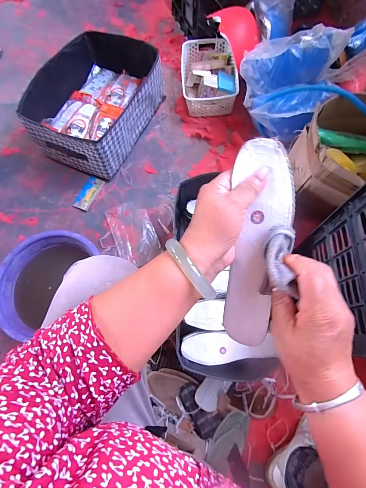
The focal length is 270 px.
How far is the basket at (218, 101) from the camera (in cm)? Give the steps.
Opposite edges: (210, 38), (210, 117)
Actual size ~ 29.5 cm
Size in the image = 117 - 38 = 79 px
Distance from the camera = focal length * actual size / size in the image = 270 * 29.5 / 79 = 100.8 cm
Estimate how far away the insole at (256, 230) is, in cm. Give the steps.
Opposite edges: (267, 138), (256, 345)
Actual size ~ 22.2 cm
Size in the image = sqrt((267 - 256)**2 + (345 - 138)**2) = 207 px
Distance from the camera = focal length * actual size / size in the image = 270 * 22.2 / 207 = 29.0 cm
